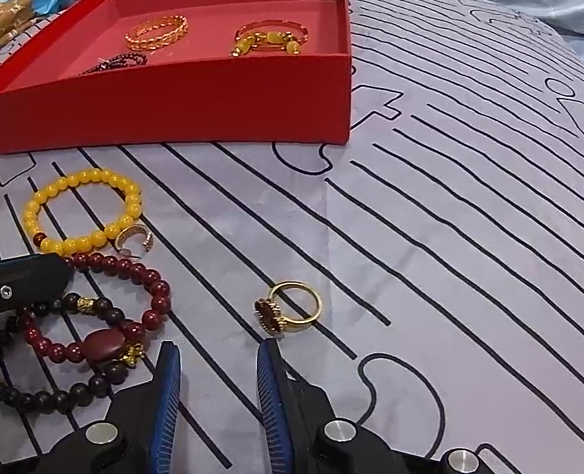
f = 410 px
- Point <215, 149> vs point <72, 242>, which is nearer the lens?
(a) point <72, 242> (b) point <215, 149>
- (a) point <72, 242>
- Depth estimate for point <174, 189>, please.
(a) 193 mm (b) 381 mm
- (a) 193 mm
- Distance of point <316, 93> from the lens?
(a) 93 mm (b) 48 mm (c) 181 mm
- (c) 181 mm
